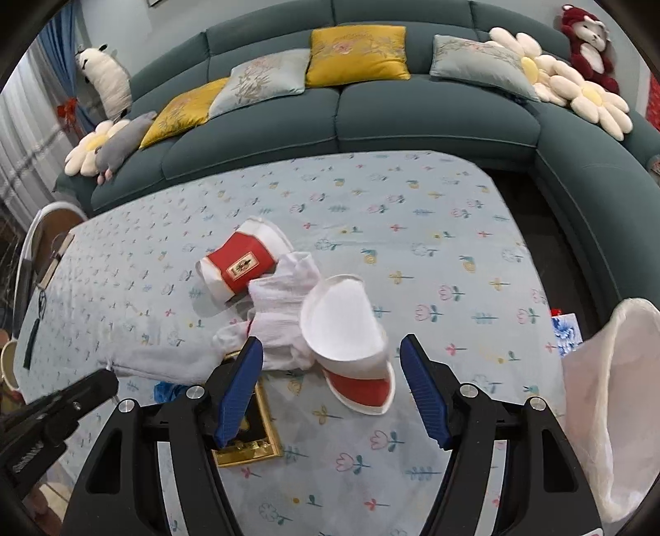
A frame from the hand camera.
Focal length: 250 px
Depth reading at the desk at x=433, y=473?
(a) 283 mm
(b) 129 mm
(c) 59 mm
b
Estimate how far from the lens the point at x=219, y=157 is.
(a) 740 mm
(b) 498 mm
a
Please give distance of the point at x=284, y=431 from the desk at x=433, y=473.
(a) 307 mm
(b) 188 mm
(c) 115 mm
c
Tell me the distance from the camera to the point at x=355, y=380.
(a) 66 mm
(b) 20 mm
(c) 37 mm
(d) 119 mm
d
